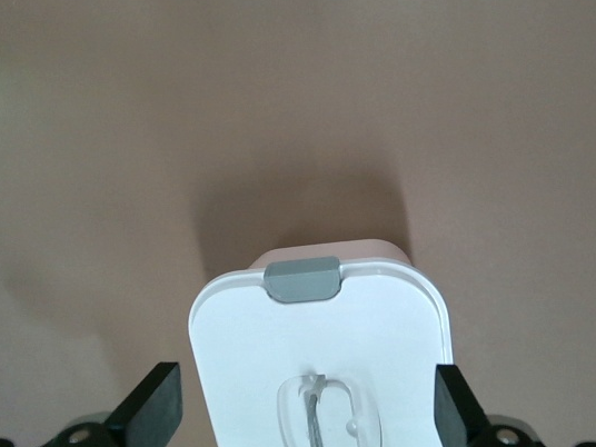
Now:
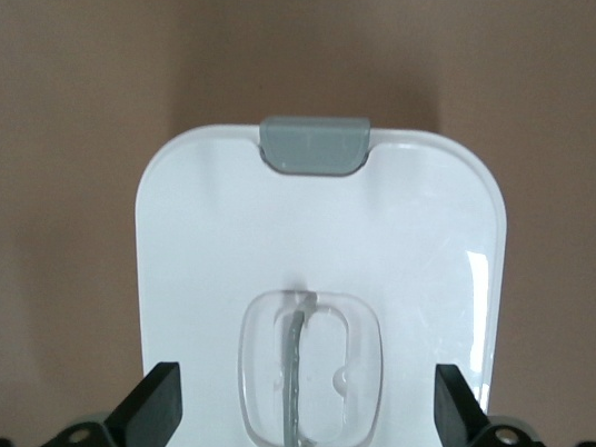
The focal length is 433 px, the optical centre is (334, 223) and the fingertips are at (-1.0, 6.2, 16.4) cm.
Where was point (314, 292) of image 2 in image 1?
[322, 374]
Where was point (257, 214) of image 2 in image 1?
[273, 330]
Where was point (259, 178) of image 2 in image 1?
[270, 308]
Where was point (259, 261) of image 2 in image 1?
[281, 359]
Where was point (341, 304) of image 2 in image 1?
[343, 378]
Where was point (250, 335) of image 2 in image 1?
[284, 405]
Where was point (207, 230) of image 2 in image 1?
[241, 345]
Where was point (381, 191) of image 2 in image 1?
[355, 306]
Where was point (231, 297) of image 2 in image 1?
[266, 385]
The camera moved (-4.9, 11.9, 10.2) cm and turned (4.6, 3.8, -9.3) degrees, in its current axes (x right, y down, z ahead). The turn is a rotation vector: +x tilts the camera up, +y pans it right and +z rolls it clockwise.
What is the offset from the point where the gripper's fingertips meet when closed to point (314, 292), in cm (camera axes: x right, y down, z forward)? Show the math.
Match in image 1: (322, 374)
Lens distortion: small
Without the rotation = (322, 374) rotated by (-4.6, -3.8, 9.3) degrees = (264, 409)
Parallax in y = 409 - 292 = 117 px
Pixels from centre = 409 - 223 = 186 px
Depth = (focal length × move down - pixels from centre × move ahead) / parallax = (433 × 11.9 - 186 × 10.2) / 117 = (5152.7 - 1897.2) / 117 = 3255.5 / 117 = 27.8 cm
Right of the camera = (x - centre x) × depth / focal length = (314 - 334) × 27.8 / 433 = -1.3 cm
Down from the camera = (y - centre y) × depth / focal length = (292 - 223) × 27.8 / 433 = 4.4 cm
From the fingertips = (right, down, depth) - fingertips = (-1.3, 4.4, 27.8) - (-1.0, 6.2, 16.4) = (-0.3, -1.8, 11.4) cm
Between the fingers? no
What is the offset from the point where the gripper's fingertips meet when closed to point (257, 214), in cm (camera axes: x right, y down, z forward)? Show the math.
Match in image 1: (273, 330)
Lens distortion: small
Without the rotation = (273, 330) rotated by (-4.6, -3.8, 9.3) degrees = (222, 355)
Parallax in y = 355 - 214 = 141 px
Pixels from centre = 355 - 223 = 132 px
Depth = (focal length × move down - pixels from centre × move ahead) / parallax = (433 × 11.9 - 132 × 10.2) / 141 = (5152.7 - 1346.4) / 141 = 3806.3 / 141 = 27.0 cm
Right of the camera = (x - centre x) × depth / focal length = (257 - 334) × 27.0 / 433 = -4.8 cm
Down from the camera = (y - centre y) × depth / focal length = (214 - 223) × 27.0 / 433 = -0.6 cm
From the fingertips = (right, down, depth) - fingertips = (-4.8, -0.6, 27.0) - (-1.0, 6.2, 16.4) = (-3.8, -6.8, 10.6) cm
Between the fingers? no
